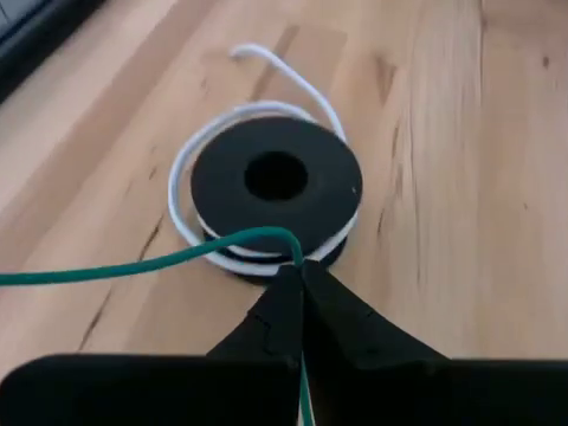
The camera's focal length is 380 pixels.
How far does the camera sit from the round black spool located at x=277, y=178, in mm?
The z-distance from the camera to the round black spool located at x=277, y=178 is 161 mm.
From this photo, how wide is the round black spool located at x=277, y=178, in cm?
Measured across, the round black spool located at x=277, y=178 comes to 6.7 cm.
